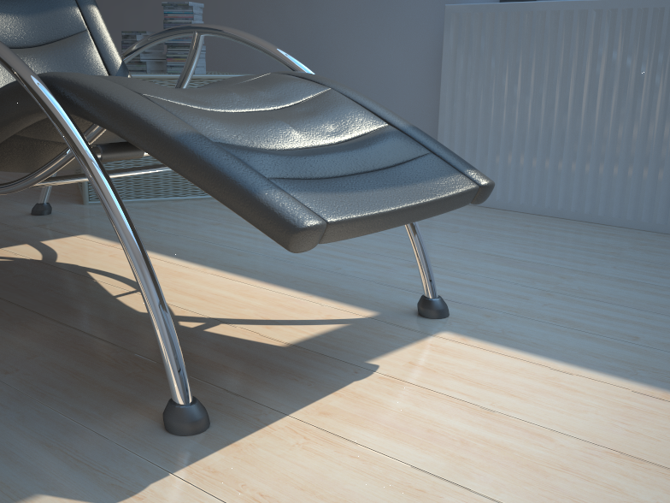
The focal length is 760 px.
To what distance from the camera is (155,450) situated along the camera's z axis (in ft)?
3.76

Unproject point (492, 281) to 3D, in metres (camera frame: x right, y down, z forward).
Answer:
(0.43, 0.08, 2.09)

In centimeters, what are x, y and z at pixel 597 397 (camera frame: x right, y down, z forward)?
(47, 26, 138)

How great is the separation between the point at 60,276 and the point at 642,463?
4.99ft

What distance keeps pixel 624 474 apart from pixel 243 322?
889 millimetres

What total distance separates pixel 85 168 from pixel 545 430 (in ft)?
2.87

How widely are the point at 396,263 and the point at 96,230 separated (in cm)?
106

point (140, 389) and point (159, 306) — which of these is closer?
point (159, 306)

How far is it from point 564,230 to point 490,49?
0.80m

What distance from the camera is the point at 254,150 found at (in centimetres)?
127

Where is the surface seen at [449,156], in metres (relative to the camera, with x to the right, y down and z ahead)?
(0.24, -0.20, 1.58)

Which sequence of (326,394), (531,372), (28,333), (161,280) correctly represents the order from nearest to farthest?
(326,394) < (531,372) < (28,333) < (161,280)

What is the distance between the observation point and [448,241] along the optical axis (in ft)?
8.33

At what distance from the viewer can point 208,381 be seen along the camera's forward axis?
1.40 metres

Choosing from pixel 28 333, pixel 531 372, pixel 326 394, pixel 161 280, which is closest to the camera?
pixel 326 394

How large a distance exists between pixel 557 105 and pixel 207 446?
218 centimetres

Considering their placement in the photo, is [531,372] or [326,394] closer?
[326,394]

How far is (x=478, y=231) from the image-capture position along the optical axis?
2702 millimetres

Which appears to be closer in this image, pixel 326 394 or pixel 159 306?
pixel 159 306

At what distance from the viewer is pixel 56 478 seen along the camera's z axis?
106cm

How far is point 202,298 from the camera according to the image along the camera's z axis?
1886 millimetres

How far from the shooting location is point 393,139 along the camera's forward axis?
1565 mm

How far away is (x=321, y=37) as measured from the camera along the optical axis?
145 inches
